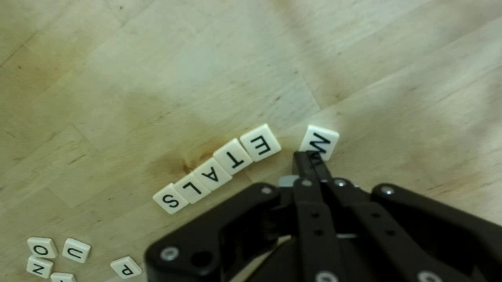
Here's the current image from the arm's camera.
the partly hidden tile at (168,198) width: 2 centimetres
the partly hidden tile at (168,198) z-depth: 19 centimetres
